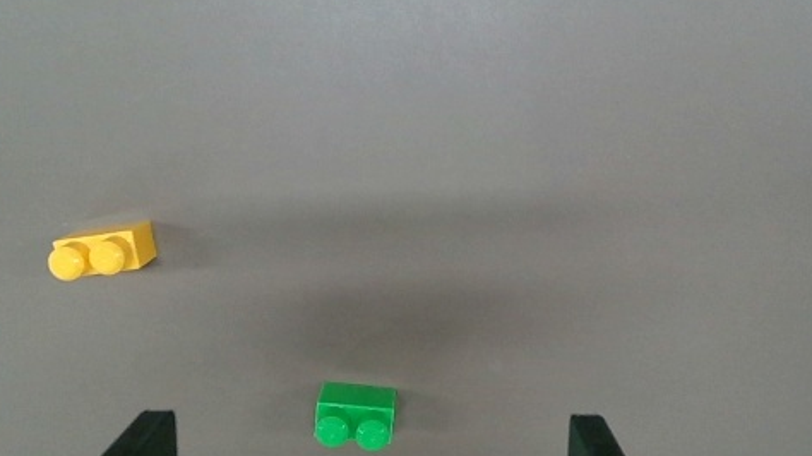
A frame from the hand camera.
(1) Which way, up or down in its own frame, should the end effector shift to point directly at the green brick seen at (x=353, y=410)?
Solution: Down
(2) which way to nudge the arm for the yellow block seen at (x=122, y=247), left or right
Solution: Left
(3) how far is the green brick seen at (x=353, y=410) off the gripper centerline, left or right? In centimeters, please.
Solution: Left 4.2 centimeters
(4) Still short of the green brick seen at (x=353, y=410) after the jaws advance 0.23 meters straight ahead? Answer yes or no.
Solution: Yes
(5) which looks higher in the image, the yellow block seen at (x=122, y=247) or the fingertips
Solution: The yellow block seen at (x=122, y=247)
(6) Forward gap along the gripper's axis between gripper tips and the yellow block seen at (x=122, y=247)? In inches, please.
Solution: 13.2 inches
